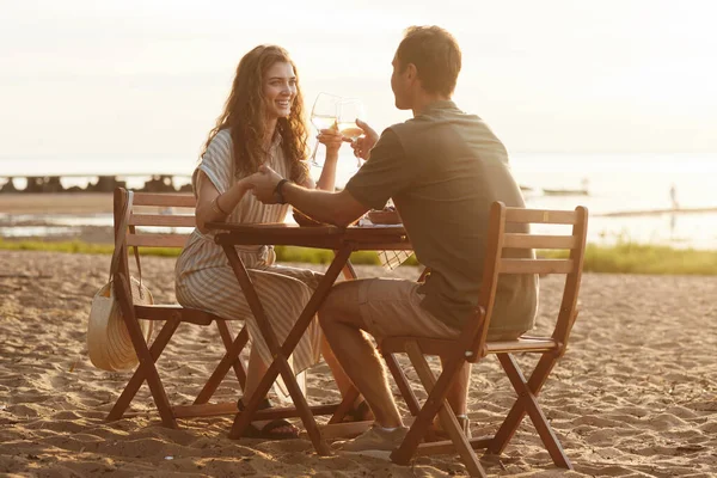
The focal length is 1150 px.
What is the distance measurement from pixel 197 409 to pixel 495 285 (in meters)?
1.63

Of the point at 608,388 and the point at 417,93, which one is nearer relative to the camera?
the point at 417,93

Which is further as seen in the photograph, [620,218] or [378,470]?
[620,218]

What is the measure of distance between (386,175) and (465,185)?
0.89ft

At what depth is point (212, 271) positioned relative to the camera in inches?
181

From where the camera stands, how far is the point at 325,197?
13.1 feet

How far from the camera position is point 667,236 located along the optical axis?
27.4 metres

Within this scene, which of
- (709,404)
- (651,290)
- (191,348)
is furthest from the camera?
(651,290)

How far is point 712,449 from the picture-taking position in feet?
15.3

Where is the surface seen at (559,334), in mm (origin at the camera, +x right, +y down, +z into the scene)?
(720, 340, 4094)

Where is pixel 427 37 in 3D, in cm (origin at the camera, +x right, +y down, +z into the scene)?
(23, -69, 391)

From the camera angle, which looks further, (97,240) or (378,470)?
(97,240)

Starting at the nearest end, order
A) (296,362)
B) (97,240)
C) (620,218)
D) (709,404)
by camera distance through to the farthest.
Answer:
(296,362)
(709,404)
(97,240)
(620,218)

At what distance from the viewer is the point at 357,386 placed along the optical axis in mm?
4180

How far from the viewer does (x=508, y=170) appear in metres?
4.00

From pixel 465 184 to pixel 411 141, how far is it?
234 mm

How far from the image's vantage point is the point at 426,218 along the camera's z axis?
390cm

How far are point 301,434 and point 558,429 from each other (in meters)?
1.19

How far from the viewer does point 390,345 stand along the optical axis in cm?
402

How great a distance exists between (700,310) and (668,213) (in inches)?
1108

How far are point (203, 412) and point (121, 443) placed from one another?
0.51 m

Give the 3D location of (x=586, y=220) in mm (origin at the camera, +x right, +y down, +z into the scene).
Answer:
(794, -65, 3994)

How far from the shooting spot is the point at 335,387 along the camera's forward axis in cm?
606
